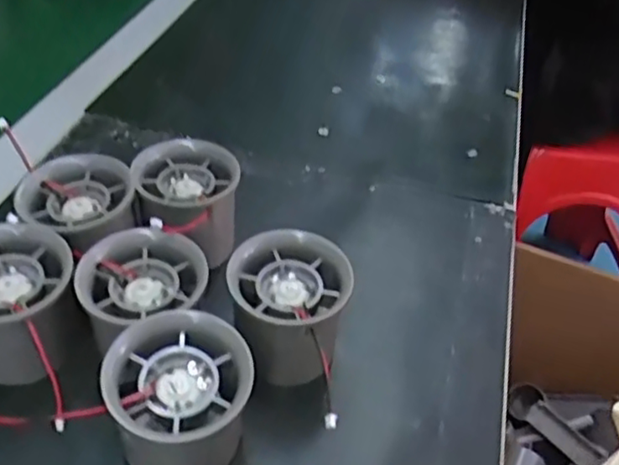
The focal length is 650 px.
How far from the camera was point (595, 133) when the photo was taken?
3.415 ft

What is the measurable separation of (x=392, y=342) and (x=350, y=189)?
5.00 inches

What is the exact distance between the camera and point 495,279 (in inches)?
14.61

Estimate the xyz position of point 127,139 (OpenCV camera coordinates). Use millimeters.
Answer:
(-125, -64, 448)

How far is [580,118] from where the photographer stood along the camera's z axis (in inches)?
40.71

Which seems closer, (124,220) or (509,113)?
(124,220)

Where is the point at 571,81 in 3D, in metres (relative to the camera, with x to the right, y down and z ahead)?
(0.375, -0.215, 0.931)

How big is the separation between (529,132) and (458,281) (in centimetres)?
78.7

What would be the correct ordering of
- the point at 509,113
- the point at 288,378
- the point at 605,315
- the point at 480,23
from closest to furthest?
the point at 288,378
the point at 509,113
the point at 480,23
the point at 605,315

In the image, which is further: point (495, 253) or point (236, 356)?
point (495, 253)

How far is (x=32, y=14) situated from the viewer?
700mm

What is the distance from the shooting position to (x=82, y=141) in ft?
1.429

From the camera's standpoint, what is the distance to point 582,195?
3.329 feet

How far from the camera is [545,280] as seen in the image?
2.798 feet

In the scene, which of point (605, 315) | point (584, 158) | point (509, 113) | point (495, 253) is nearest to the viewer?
point (495, 253)

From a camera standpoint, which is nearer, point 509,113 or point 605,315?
point 509,113

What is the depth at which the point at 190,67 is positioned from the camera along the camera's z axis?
0.512 m

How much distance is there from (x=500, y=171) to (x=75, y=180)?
278mm

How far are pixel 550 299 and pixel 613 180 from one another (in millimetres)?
247

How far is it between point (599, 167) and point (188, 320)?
2.856 feet

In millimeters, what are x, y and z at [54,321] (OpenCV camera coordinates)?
(-116, 41, 296)

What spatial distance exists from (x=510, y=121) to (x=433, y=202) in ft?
0.404

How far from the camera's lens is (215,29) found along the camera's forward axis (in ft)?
1.759
